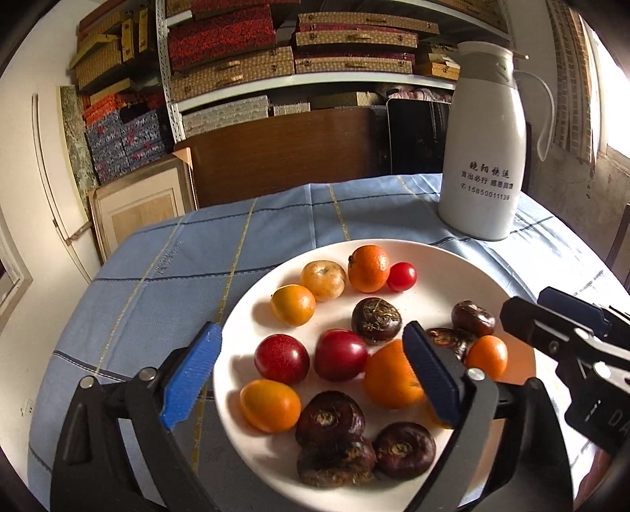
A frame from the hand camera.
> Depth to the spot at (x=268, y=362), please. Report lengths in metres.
0.149 metres
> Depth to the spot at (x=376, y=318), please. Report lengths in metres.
0.181 metres
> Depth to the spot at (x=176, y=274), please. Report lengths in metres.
0.309 metres
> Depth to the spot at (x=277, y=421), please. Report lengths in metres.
0.118 metres
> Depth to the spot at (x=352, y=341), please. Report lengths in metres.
0.152 metres
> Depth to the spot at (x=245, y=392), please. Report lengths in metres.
0.130 metres
